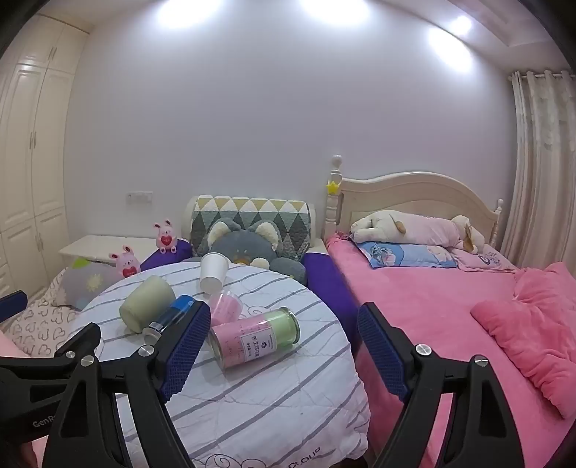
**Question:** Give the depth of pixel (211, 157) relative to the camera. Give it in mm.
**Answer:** That's 1240 millimetres.

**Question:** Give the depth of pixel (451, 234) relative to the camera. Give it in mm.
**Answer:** That's 1207 millimetres.

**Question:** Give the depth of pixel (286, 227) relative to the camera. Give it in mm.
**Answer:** That's 1199 millimetres.

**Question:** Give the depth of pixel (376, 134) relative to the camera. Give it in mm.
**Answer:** That's 1225 millimetres.

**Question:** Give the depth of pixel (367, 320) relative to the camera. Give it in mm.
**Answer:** That's 100 millimetres.

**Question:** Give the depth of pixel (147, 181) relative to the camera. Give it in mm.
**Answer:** That's 1260 millimetres.

